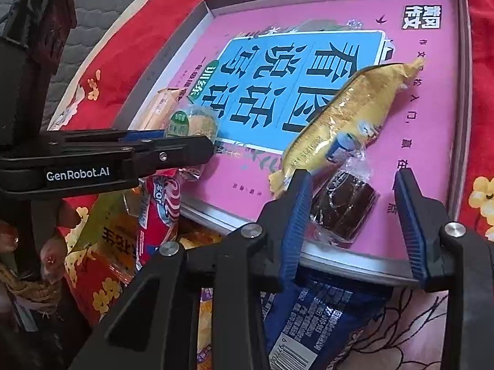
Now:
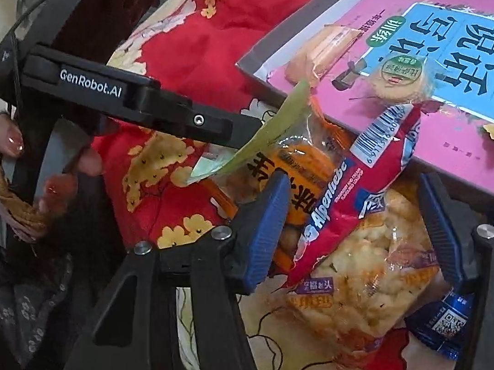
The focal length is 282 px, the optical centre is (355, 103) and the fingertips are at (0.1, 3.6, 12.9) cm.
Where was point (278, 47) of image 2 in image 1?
[128, 124]
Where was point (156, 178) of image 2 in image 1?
[81, 257]
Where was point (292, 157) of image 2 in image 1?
[123, 226]
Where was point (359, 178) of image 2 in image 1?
[143, 239]
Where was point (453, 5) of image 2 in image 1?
[261, 31]
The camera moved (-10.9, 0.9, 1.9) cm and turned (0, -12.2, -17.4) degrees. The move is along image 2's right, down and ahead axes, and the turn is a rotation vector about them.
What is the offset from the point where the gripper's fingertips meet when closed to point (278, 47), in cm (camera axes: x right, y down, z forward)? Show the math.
Match in image 1: (128, 124)
Lens distortion: too large to triangulate
Depth ≈ 24.6 cm
Right of the camera ≈ -7.0 cm
Down from the camera ≈ -5.1 cm
Offset = (right, down, depth) − fingertips = (-7.0, -5.1, 24.6) − (0.1, 3.6, 12.9) = (-7.1, -8.7, 11.7) cm
Between the fingers? no
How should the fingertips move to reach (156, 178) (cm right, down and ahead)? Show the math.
Match in image 1: (81, 257)
Lens distortion: too large to triangulate
Depth ≈ 18.2 cm
Right of the camera ≈ -16.3 cm
Down from the camera ≈ 6.1 cm
Offset = (right, down, depth) − fingertips = (-16.3, 6.1, 18.2) − (0.1, 3.6, 12.9) = (-16.4, 2.5, 5.3) cm
Between the fingers? no
